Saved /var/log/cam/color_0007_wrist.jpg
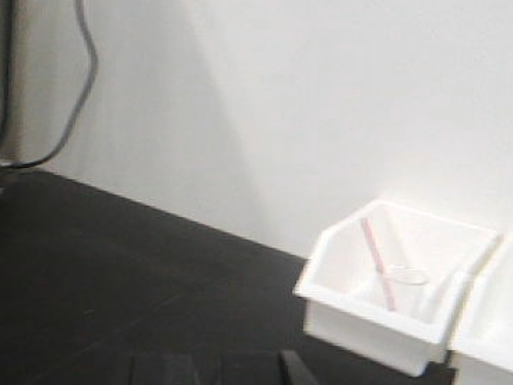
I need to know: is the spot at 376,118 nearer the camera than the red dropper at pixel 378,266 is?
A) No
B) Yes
A) No
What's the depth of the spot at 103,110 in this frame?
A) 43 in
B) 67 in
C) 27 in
A) 43 in
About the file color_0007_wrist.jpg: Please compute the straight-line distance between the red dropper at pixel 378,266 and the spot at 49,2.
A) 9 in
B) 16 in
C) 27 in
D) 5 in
C) 27 in
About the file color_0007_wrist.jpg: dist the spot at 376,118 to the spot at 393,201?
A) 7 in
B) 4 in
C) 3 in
B) 4 in
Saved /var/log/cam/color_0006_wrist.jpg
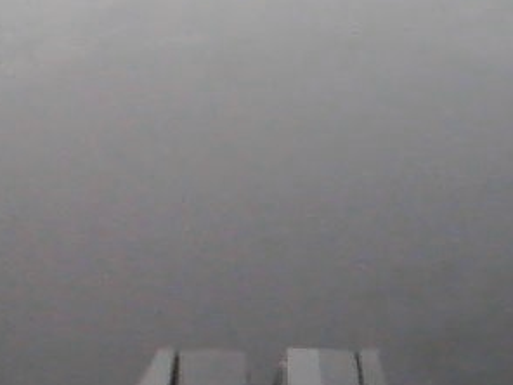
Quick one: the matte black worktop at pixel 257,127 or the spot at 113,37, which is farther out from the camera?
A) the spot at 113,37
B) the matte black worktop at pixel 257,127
A) the spot at 113,37
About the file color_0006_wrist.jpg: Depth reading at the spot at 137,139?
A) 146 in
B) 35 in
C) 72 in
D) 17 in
D) 17 in
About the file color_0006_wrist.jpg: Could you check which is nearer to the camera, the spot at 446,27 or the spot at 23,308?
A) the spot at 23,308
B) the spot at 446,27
A) the spot at 23,308
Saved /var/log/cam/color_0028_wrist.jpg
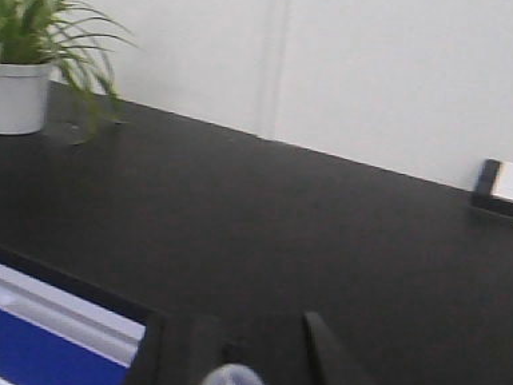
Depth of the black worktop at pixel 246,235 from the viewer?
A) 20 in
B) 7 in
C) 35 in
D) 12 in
C) 35 in
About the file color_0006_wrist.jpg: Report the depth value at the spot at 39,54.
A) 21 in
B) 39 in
A) 21 in
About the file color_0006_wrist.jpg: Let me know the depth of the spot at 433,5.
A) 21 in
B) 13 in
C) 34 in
A) 21 in
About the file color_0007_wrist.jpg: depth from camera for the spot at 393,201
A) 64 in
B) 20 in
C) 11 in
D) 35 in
D) 35 in
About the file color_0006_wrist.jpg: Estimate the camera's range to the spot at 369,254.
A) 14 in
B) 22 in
A) 14 in
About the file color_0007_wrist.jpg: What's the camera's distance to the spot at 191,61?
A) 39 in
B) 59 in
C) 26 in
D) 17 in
A) 39 in
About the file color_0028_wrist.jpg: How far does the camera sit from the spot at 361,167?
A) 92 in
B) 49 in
B) 49 in
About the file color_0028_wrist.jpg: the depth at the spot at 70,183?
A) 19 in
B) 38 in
B) 38 in
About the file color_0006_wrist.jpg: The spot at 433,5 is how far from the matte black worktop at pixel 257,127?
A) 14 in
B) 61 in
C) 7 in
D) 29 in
C) 7 in
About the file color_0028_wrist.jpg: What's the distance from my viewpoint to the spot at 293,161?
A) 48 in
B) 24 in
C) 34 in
A) 48 in
